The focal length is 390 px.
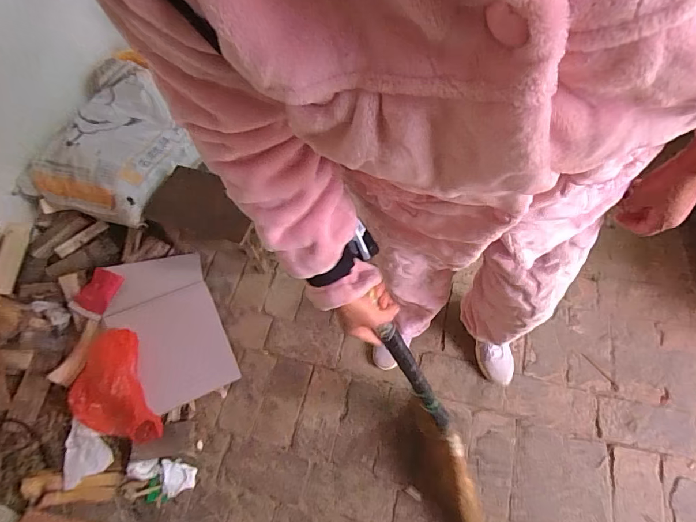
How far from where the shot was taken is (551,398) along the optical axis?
3.520 ft

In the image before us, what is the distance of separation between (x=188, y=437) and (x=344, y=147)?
113.4cm

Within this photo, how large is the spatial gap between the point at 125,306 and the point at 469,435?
3.501 feet

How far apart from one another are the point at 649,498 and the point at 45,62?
215.3 cm

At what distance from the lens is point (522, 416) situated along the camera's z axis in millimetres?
1066

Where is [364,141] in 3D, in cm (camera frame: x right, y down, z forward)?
(0.9, -6.9, 22.4)

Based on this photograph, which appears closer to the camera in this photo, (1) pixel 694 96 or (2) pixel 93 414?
(1) pixel 694 96

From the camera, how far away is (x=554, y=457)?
1.020m

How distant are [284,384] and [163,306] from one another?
0.460 meters

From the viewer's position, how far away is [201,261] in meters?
1.339

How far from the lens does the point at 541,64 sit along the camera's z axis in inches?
5.94

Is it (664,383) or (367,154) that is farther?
(664,383)

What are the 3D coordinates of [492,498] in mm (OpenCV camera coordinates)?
(362, 592, 993)

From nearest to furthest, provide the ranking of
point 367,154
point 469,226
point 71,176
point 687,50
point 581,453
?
point 687,50 < point 367,154 < point 469,226 < point 581,453 < point 71,176

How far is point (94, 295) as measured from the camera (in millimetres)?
1200

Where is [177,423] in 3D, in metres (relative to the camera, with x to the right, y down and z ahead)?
(-0.473, 0.451, 1.116)

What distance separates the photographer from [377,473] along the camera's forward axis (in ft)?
3.444

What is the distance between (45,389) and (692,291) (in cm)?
192.9

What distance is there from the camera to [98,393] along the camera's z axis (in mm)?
1051

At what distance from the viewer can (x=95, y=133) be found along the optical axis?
1.219 meters

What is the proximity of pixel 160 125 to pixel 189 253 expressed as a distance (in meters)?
0.437

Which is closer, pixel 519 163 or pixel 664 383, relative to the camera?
pixel 519 163

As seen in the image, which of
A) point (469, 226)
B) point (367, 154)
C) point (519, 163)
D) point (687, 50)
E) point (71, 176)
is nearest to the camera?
point (687, 50)
